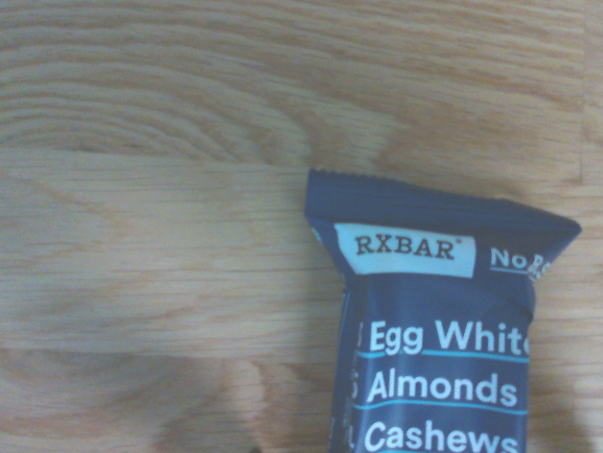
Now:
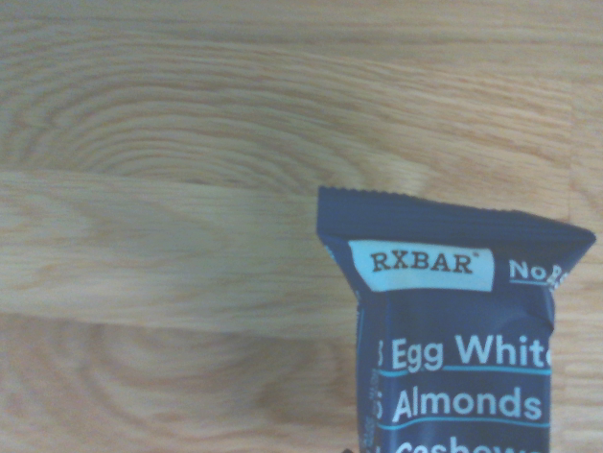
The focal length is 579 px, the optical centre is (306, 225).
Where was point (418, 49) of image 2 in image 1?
out of view
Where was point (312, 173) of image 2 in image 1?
[235, 132]
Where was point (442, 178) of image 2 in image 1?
[409, 131]
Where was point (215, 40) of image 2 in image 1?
out of view
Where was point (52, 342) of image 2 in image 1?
out of view
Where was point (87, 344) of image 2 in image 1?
out of view
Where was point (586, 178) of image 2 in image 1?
[602, 122]
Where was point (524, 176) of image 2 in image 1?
[519, 123]
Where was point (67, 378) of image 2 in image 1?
out of view
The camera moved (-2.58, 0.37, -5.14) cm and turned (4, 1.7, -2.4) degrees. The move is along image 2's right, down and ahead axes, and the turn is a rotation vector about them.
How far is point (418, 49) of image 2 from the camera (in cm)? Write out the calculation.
In image 1: out of view, so can't triangulate
Estimated depth: about 22.1 cm
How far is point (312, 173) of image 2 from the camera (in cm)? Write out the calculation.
In image 1: (235, 132)
Lens distortion: small
With the camera's turn undone = (235, 132) rotated by (-4, -1.7, 2.4) degrees = (221, 170)
Disparity in x = 221 - 312 = -91 px
Pixels from centre = 221 - 306 = -85 px
Depth = (focal length * move right - pixels from centre * move ahead) / disparity = (579 * (-2.58) - (-85) * (-5.14)) / (-91) = (-1493.82 - 436.9) / (-91) = -1930.72 / (-91) = 21.2 cm
